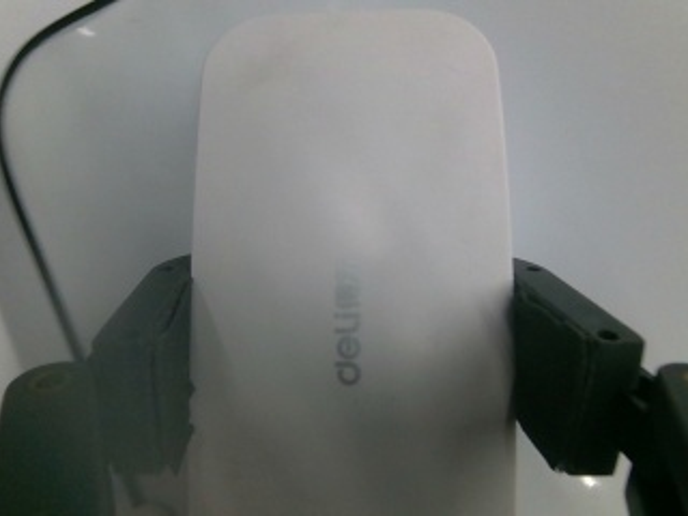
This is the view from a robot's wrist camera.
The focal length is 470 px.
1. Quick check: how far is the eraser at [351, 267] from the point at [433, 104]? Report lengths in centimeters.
I'd say 3.5 cm.
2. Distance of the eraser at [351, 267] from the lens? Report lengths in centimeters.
About 8.5 cm.
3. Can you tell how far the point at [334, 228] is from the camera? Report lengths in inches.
3.4 in from the camera.
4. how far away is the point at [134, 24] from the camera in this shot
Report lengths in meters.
It's about 0.180 m away.
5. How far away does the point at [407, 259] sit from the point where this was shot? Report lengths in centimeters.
Somewhere near 8.6 cm.
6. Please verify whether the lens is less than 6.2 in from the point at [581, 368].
yes
